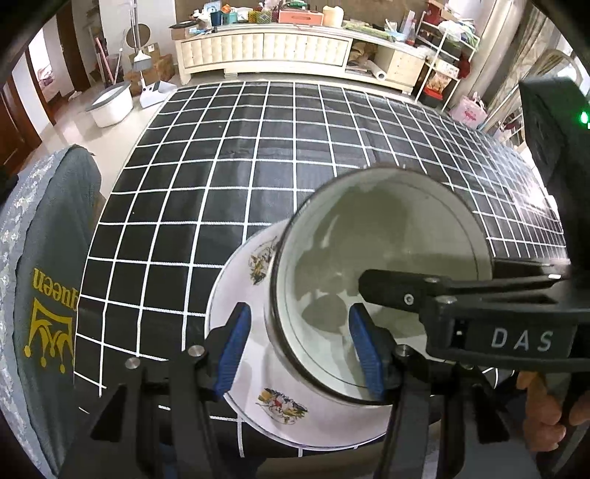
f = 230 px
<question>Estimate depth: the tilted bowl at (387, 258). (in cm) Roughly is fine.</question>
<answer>13</answer>
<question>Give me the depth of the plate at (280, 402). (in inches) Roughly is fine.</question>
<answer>5</answer>
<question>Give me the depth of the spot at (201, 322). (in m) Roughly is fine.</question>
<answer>0.18</answer>
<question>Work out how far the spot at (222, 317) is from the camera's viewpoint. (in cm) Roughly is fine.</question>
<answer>13</answer>
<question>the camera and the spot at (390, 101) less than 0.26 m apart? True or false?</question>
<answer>False.</answer>
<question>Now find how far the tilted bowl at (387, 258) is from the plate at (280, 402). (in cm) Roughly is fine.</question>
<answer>12</answer>
